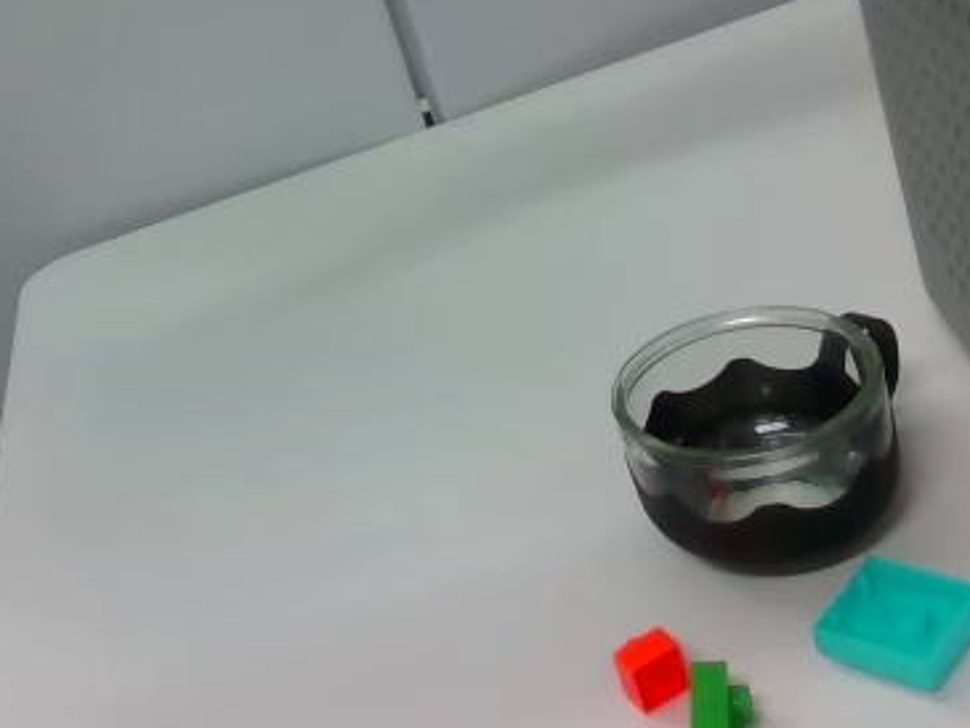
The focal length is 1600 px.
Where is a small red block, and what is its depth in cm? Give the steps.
Location: (649, 665)
Endpoints: (622, 685), (681, 655)
Span in the image = sqrt((681 - 622)^2 + (685 - 655)^2) = 66 px
True span: about 1.8 cm
Depth = focal length * true span / span in the image = 1600 * 1.8 / 66 = 43.6 cm
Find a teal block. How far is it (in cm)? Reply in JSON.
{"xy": [902, 620], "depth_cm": 42.0}
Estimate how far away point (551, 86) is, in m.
0.81
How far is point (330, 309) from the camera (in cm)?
68.7
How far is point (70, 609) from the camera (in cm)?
56.4
